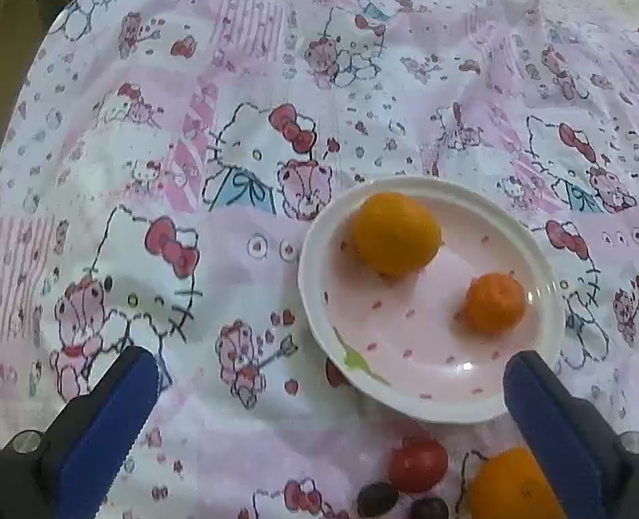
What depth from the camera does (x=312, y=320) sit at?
0.25m

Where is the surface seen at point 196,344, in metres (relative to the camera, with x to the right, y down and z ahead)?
(-0.077, 0.053, 0.253)

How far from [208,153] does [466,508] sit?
0.32 metres

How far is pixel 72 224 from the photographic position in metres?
0.28

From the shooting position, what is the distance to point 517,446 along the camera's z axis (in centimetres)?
24.3

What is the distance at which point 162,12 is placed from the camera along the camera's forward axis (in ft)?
1.25

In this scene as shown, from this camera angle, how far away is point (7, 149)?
0.925 feet

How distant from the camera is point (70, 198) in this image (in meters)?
0.29

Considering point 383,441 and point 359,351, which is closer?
point 383,441

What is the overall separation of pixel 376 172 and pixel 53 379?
29.0cm

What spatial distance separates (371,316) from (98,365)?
0.598ft

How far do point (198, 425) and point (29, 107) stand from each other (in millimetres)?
305

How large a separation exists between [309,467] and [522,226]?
0.808ft

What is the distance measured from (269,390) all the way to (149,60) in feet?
1.09

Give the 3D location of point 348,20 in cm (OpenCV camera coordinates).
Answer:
(3.3, -28.2, 44.4)

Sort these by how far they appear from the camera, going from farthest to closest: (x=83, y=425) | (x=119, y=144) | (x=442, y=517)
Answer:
(x=119, y=144)
(x=442, y=517)
(x=83, y=425)

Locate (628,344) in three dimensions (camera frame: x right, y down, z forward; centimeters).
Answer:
(27.2, 8.0, 29.7)

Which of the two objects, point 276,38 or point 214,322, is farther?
point 276,38

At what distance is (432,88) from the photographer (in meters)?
0.41

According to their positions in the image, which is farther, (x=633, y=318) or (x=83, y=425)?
(x=633, y=318)

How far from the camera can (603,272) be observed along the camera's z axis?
1.029 ft

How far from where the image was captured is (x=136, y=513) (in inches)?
7.32

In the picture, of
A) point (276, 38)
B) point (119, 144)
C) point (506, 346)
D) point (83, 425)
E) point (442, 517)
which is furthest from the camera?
point (276, 38)
